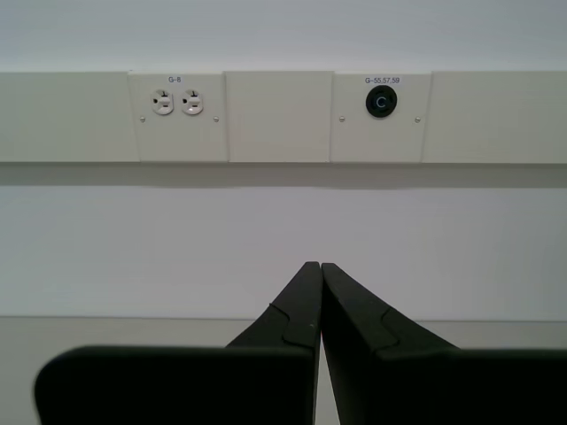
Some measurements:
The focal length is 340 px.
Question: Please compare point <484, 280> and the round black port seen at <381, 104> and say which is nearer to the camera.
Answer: the round black port seen at <381, 104>

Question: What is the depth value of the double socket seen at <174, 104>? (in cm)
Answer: 44.8 cm

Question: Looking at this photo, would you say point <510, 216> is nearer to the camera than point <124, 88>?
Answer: nope

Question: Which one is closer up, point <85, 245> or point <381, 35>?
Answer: point <381, 35>

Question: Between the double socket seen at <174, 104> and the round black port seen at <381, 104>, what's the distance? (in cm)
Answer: 26.8 cm

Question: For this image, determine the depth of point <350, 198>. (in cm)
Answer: 54.4 cm

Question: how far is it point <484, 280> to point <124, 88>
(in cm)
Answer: 63.3 cm

